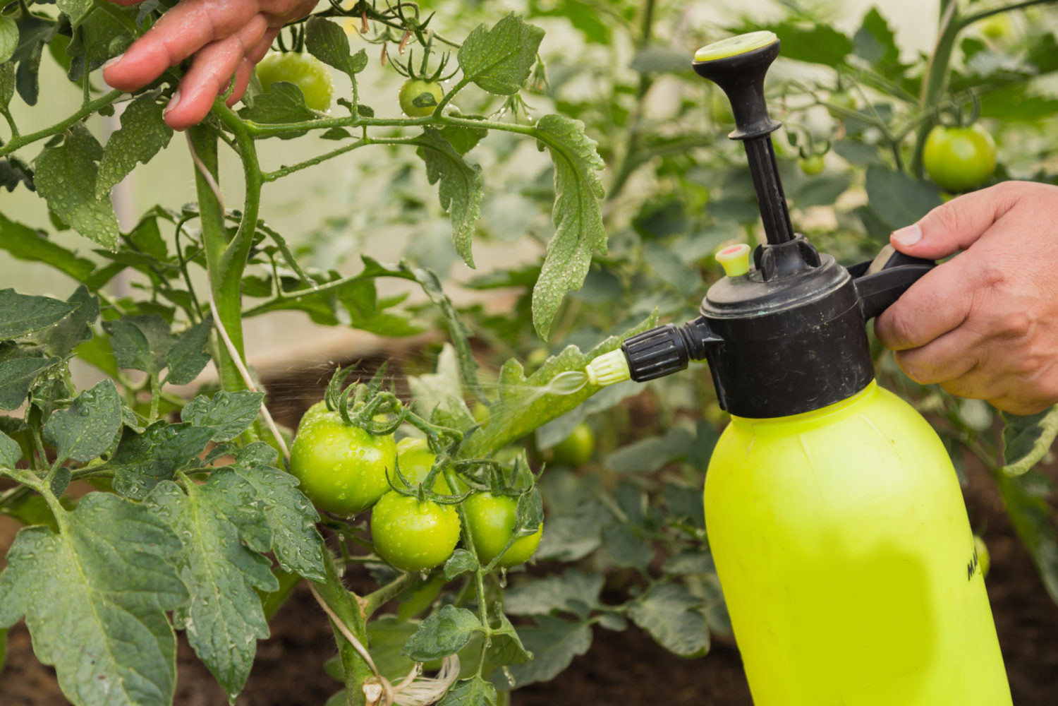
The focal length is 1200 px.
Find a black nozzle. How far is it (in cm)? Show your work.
Pixel: (666, 349)
Opposite edges: (628, 362), (712, 332)
Size in pixels = √((712 − 628)² + (362 − 332)²) = 89 px
True size ≈ 4.9 cm
Distance = focal length × true size ÷ size in pixels = 1200 × 4.9 ÷ 89 = 66.1 cm
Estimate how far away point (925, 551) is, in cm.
66.7
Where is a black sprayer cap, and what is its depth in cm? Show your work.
Pixel: (783, 289)
Opposite edges: (751, 35), (786, 413)
Size in pixels = √((786 − 751)² + (413 − 35)²) = 380 px
True size ≈ 20.8 cm
Distance = focal length × true size ÷ size in pixels = 1200 × 20.8 ÷ 380 = 65.7 cm
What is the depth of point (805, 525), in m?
0.656
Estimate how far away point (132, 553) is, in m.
0.562
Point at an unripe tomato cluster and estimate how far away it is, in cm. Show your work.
Pixel: (396, 515)
Opposite edges: (294, 440), (525, 561)
Size in pixels = √((525 − 294)² + (561 − 440)²) = 261 px
True size ≈ 14.3 cm
Distance = focal length × true size ÷ size in pixels = 1200 × 14.3 ÷ 261 = 65.7 cm
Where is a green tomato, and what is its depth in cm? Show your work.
Pixel: (341, 464)
Opposite edges: (295, 436), (385, 491)
Size in pixels = √((385 − 295)² + (491 − 436)²) = 105 px
True size ≈ 5.8 cm
Distance = focal length × true size ÷ size in pixels = 1200 × 5.8 ÷ 105 = 66.3 cm
